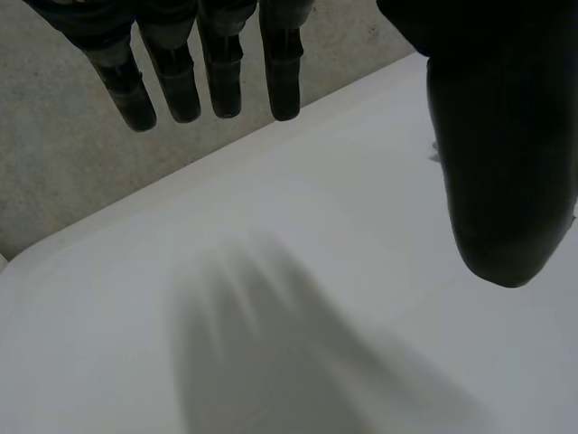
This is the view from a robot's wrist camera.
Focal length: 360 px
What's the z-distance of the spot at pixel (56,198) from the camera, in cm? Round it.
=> 58
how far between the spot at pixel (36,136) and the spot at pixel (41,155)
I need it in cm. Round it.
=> 3
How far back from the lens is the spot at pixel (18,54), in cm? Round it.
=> 50
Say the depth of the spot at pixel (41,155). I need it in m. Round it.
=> 0.55
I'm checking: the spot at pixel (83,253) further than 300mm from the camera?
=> Yes.
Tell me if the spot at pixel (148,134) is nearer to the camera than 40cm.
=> No.
